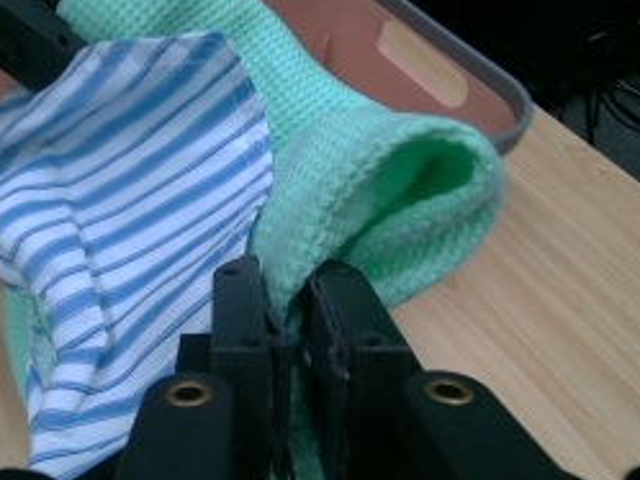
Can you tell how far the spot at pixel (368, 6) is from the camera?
about 39.8 cm
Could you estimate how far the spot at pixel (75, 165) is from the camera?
about 13.1 cm
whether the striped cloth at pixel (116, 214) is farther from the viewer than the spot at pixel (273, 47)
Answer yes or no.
no
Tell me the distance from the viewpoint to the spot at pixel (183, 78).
about 13.5 cm
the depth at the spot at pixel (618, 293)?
about 36.9 cm
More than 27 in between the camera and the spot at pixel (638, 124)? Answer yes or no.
yes
